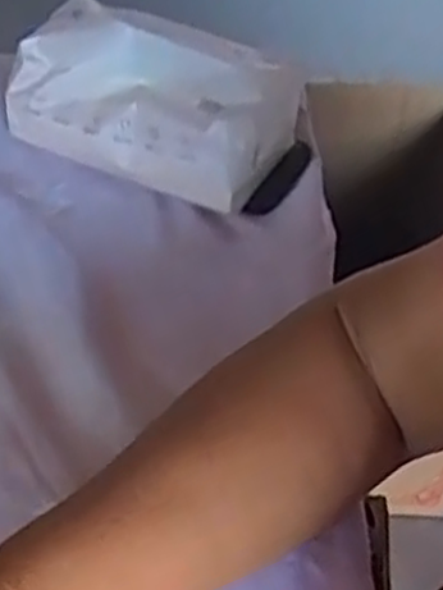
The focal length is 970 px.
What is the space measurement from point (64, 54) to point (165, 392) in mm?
219

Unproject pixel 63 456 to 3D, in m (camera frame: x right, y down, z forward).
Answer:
(-0.077, 0.078, 0.462)

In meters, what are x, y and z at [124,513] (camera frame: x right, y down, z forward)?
(-0.035, 0.079, 0.344)

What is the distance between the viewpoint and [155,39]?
580 millimetres

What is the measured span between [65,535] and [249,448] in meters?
0.084

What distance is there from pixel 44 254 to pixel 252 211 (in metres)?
0.130

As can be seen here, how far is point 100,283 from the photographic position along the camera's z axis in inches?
21.31

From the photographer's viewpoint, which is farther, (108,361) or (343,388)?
(108,361)

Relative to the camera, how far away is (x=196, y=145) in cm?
55.2

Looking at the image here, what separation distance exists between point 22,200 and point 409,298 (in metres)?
0.286

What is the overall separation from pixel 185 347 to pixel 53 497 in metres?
0.120

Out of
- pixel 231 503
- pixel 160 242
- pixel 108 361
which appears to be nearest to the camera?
pixel 231 503

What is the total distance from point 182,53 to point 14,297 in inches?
6.76

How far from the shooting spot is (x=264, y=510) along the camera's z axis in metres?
0.379

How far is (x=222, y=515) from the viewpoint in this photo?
1.206 ft

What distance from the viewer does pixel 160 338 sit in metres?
0.527

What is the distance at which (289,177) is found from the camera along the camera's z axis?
63.0cm

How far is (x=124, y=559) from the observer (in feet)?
1.115

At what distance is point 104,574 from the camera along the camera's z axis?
1.091ft

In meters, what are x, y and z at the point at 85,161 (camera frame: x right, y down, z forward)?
(-0.083, -0.080, 0.595)

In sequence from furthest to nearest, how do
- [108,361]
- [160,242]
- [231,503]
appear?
[160,242] > [108,361] > [231,503]

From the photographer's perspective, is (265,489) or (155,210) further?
(155,210)

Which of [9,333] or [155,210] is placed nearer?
[9,333]
